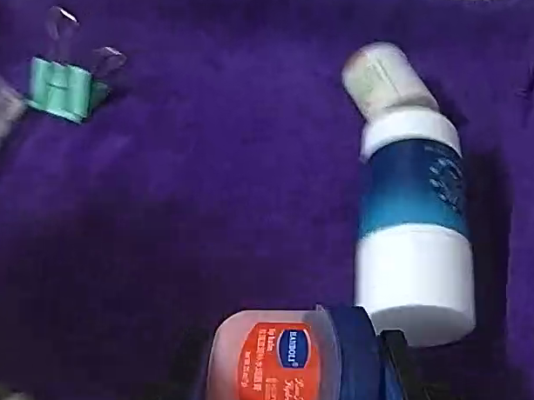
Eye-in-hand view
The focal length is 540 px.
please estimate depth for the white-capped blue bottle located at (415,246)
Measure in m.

0.151 meters

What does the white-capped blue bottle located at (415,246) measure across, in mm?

34 millimeters

